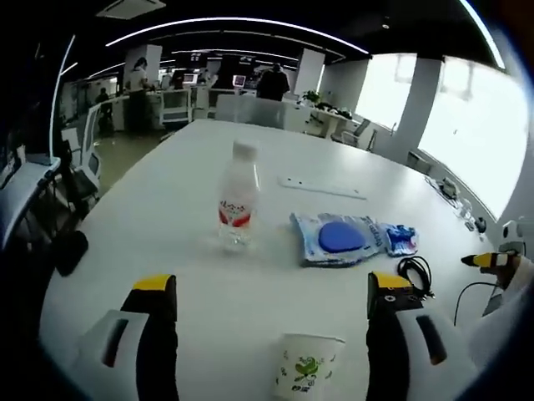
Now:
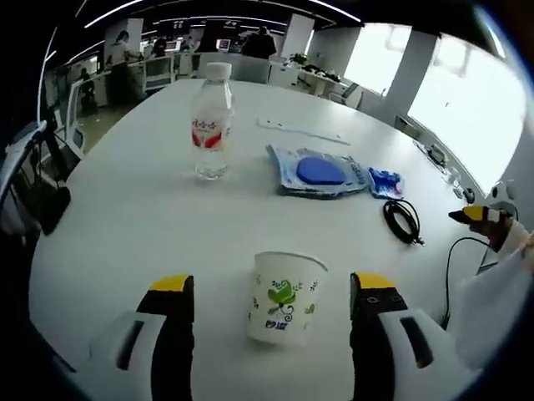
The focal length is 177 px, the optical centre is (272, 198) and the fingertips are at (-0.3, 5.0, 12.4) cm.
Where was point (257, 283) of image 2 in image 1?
[284, 357]
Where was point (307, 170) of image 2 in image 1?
[328, 237]
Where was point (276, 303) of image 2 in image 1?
[302, 373]
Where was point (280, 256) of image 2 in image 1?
[307, 338]
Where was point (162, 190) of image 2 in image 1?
[187, 257]
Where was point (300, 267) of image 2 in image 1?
[323, 346]
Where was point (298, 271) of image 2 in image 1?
[321, 350]
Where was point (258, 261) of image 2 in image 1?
[285, 339]
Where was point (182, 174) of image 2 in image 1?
[206, 239]
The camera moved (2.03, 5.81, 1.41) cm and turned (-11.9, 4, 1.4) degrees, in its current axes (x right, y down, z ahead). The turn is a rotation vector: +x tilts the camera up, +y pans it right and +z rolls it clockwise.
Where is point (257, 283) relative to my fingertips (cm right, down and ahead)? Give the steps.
Same point in image 1: (284, 357)
Lens distortion: too large to triangulate
Depth by eye ≈ 13.8 cm
Right of the camera ≈ -1.3 cm
Down from the camera ≈ 7.3 cm
From the fingertips = (right, down, depth) − fingertips = (-1.3, 7.3, 13.8) − (-0.3, 5.0, 12.4) = (-1.0, 2.3, 1.4) cm
Between the fingers? no
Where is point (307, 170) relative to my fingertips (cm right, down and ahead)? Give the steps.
Same point in image 1: (328, 237)
Lens distortion: too large to triangulate
Depth by eye ≈ 32.1 cm
Right of the camera ≈ 6.5 cm
Down from the camera ≈ -5.3 cm
From the fingertips = (right, down, depth) − fingertips = (6.5, -5.3, 32.1) − (-0.3, 5.0, 12.4) = (6.8, -10.3, 19.7) cm
Between the fingers? no
